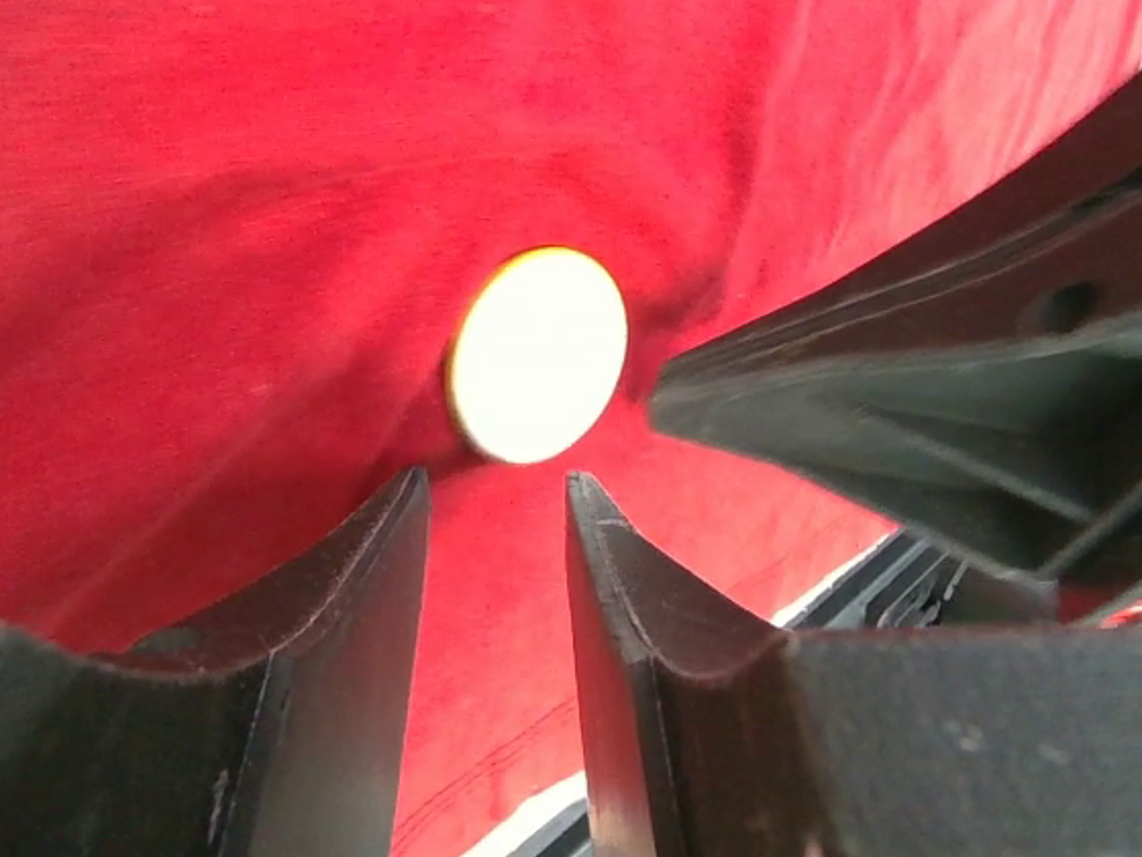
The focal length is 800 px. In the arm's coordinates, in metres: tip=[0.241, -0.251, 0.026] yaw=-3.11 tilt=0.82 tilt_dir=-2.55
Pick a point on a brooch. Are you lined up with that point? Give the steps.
Brooch: pixel (537, 356)
Spot straight below the gripper: (452, 465)
Offset right in the picture ≈ 0.020 m
Offset up in the picture ≈ 0.019 m
Picture right, in the arm's axes = (cos(yaw), sin(yaw)) = (cos(-3.11), sin(-3.11)) = (-1.000, -0.032)
Picture up, in the arm's axes = (-sin(yaw), cos(yaw)) = (0.032, -1.000)
Move = offset right × picture right + offset up × picture up = 0.020 × (-1.000, -0.032) + 0.019 × (0.032, -1.000) = (-0.019, -0.020) m
Goal = tip + move = (0.241, -0.251) + (-0.019, -0.020) = (0.222, -0.271) m
Length of the move = √((-0.019)² + (-0.020)²) = 0.028 m
Lined up (within 0.02 m)? 0.028 ≥ 0.02, so no
